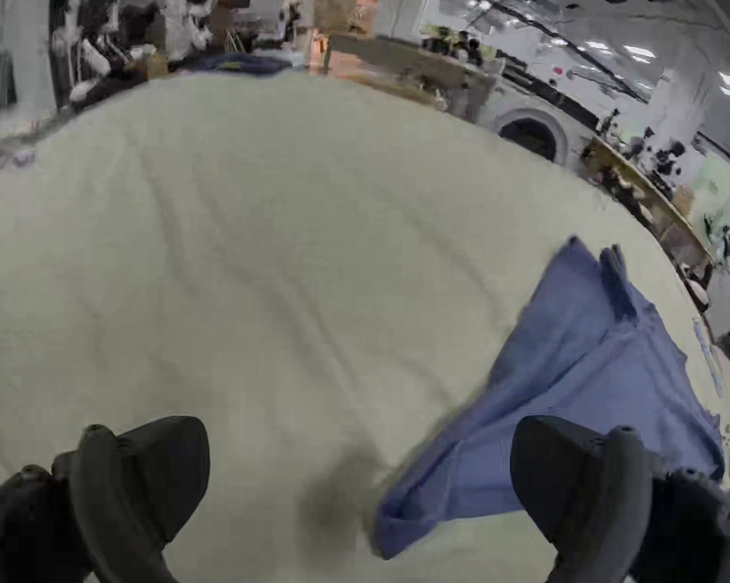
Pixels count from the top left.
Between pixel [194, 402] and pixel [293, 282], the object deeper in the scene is pixel [293, 282].
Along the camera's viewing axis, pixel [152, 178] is 25 cm out.
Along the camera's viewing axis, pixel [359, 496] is 14 cm out.
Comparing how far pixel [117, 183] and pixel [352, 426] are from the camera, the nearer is pixel [352, 426].
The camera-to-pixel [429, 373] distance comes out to 20 cm.
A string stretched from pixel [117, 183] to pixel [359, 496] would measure 39 cm.
